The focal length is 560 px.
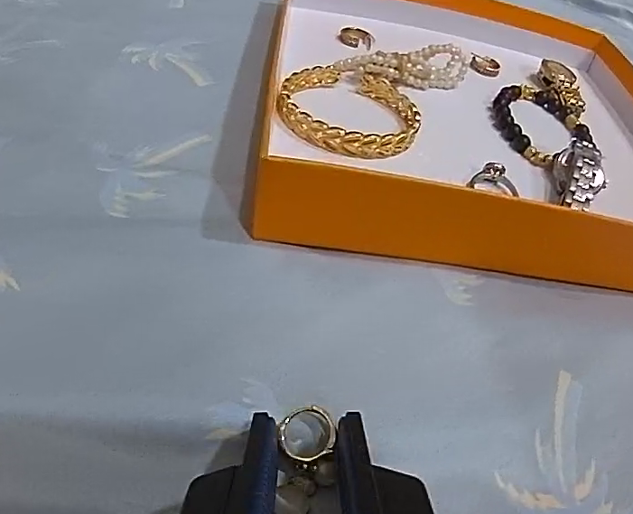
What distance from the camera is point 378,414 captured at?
5.41 inches

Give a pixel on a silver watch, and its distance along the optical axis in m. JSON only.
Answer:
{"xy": [581, 175], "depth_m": 0.206}

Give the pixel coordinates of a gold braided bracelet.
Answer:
[351, 114]

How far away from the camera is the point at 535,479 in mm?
130

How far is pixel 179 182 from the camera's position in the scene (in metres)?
0.187

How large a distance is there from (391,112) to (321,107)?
3.2 cm

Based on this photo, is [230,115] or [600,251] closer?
[600,251]

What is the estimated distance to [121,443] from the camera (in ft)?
0.395

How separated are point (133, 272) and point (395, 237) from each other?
79 millimetres

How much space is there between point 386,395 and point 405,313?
0.029 metres

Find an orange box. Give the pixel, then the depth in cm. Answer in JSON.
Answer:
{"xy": [449, 248], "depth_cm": 17.2}

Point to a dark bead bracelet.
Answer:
[532,114]

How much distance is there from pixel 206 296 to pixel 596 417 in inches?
4.74

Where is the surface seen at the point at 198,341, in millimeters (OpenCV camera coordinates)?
(-31, 22, 143)

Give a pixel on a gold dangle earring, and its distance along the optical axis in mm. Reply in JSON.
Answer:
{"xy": [302, 432], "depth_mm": 129}

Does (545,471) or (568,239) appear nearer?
(545,471)

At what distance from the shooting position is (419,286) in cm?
16.9

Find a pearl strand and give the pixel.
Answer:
(417, 62)

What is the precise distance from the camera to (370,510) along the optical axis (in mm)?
86

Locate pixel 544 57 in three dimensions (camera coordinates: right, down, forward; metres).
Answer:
(0.149, -0.132, 0.326)

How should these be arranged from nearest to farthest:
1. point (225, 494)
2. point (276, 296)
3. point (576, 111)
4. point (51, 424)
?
point (225, 494), point (51, 424), point (276, 296), point (576, 111)

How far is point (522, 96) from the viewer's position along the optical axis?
0.912 feet

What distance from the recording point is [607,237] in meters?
0.166
